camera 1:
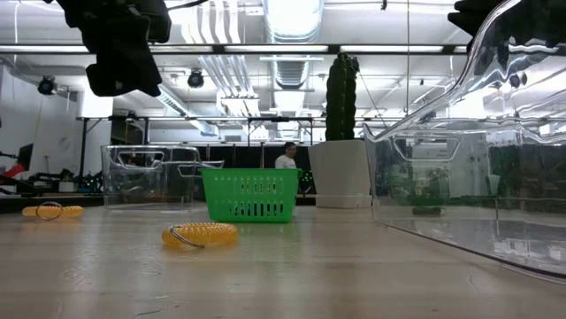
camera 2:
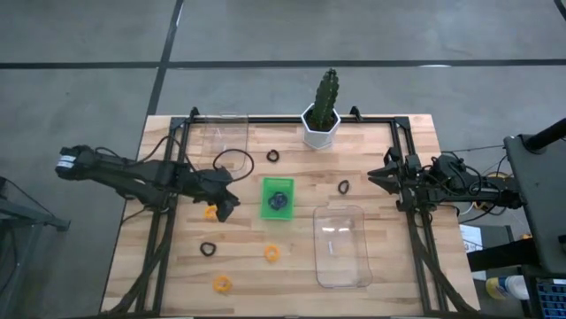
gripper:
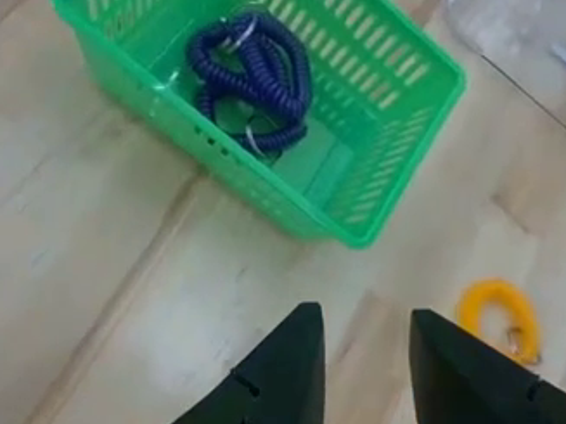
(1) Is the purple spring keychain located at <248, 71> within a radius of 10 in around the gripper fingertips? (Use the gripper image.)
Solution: Yes
